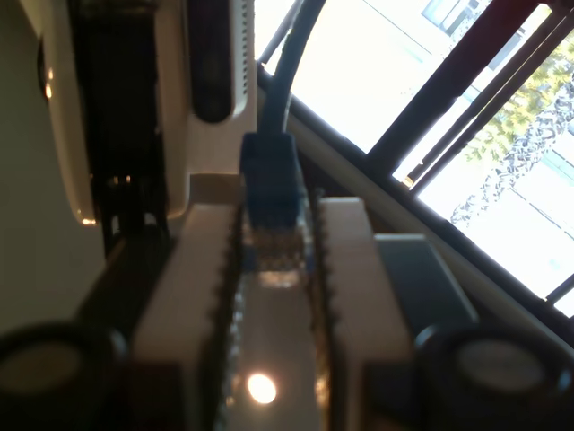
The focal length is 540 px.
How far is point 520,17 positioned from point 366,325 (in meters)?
2.500

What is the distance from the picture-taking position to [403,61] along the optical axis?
2.486 metres

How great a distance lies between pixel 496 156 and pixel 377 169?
548mm

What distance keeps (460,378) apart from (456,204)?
2.677 m

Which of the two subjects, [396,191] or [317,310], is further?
[396,191]

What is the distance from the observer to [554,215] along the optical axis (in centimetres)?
259.1

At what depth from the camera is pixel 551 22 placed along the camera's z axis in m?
2.255

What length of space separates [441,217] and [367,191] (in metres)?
0.401

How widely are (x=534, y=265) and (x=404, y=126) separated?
3.122 ft

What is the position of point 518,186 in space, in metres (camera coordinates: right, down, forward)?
(1.093, -0.153, 2.569)

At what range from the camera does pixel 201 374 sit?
2.96 inches

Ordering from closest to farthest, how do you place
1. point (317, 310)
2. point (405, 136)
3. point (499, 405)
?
point (499, 405) → point (317, 310) → point (405, 136)

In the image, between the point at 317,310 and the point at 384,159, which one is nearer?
the point at 317,310

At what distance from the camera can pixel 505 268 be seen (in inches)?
104.51

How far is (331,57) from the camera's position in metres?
2.614

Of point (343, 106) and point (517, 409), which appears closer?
point (517, 409)

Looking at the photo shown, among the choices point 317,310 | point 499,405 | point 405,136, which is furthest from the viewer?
point 405,136

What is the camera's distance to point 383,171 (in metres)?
2.509

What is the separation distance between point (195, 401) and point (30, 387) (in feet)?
0.065

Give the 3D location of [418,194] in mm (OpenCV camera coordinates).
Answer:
(632, -117, 2587)

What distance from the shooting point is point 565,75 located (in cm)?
237.2

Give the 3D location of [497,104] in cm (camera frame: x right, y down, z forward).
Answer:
(91.8, -49.4, 237.7)

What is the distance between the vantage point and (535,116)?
96.43 inches
